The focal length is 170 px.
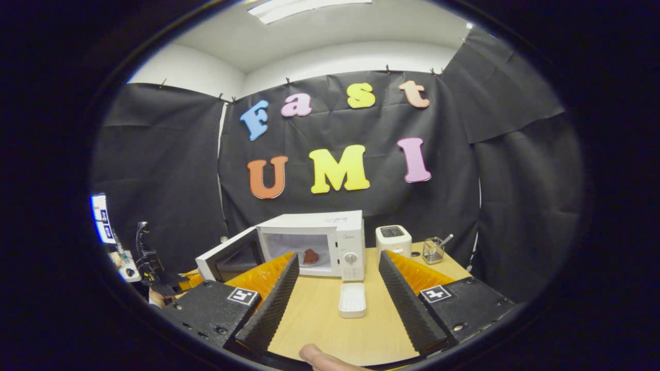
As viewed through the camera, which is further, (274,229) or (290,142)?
(290,142)

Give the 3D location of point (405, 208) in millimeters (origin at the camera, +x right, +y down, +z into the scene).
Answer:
(428, 131, 894)

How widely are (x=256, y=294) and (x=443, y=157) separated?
108.8 cm

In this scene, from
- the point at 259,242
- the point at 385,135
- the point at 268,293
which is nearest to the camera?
the point at 268,293

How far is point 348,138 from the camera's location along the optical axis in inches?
38.09

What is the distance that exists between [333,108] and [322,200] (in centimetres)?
68.5

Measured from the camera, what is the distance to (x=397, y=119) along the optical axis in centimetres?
88.9

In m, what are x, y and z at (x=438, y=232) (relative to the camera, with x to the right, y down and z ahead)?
(0.659, 0.310, 0.838)

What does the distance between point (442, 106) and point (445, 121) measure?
137 mm

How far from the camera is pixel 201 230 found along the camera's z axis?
2.825 feet

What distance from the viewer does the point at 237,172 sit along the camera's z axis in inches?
40.81

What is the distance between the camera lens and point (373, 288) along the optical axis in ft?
1.47

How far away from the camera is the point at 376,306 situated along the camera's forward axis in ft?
1.13

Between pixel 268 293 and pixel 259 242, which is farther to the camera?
pixel 259 242

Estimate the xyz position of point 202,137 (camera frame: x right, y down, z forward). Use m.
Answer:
(-1.024, -0.463, 0.941)

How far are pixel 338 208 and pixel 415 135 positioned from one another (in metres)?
0.70

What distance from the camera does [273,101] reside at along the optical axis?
1.04 m

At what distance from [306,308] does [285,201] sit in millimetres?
765

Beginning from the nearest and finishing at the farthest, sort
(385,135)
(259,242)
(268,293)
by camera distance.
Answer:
(268,293) → (259,242) → (385,135)

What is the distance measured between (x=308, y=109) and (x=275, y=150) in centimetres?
39.5

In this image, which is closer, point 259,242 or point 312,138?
point 259,242

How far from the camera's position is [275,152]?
1.04m

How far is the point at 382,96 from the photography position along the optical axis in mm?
915
